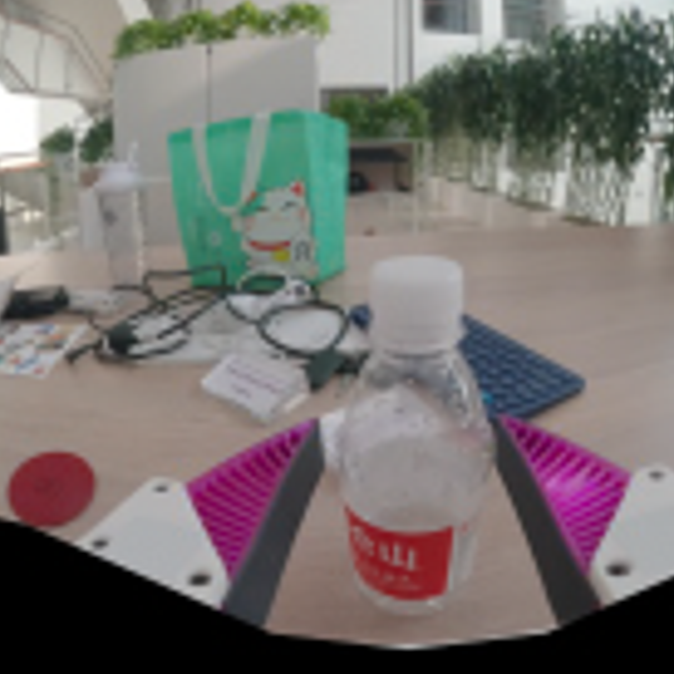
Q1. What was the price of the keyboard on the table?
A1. The photo cannot tell.

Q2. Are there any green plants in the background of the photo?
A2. Yes, there are green plants in the background.

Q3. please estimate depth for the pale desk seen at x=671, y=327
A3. 42 cm from the camera.

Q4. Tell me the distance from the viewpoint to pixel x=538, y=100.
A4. Depth: 262 cm.

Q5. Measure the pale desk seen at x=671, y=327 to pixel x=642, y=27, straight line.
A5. The distance is about 242 cm.

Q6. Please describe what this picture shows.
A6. A clear plastic bottle stands between the purple and grey fingers of a gripper on a light wooden table, with a bag, cables, a keyboard and other items behind it.

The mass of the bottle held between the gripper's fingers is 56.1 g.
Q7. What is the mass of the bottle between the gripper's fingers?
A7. It is 56.1 g.

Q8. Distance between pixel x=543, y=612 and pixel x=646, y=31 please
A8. Just about 280 cm.

